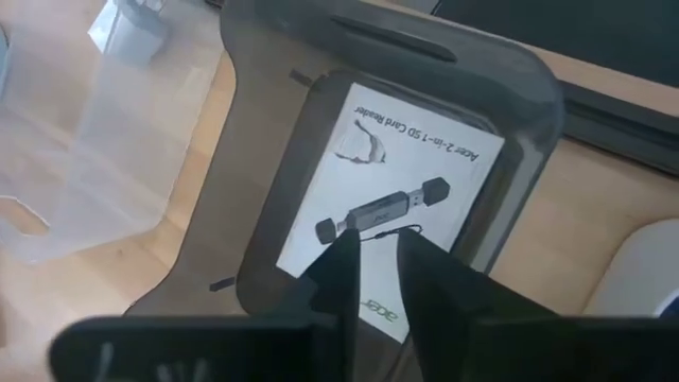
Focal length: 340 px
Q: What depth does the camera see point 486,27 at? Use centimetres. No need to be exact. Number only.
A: 18
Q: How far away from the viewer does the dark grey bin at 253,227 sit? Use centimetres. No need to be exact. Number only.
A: 24
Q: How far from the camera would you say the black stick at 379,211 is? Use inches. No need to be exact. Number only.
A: 7
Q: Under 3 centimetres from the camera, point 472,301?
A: No.
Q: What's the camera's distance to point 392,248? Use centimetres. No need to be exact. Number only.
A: 18
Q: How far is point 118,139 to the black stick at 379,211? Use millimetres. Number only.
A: 236
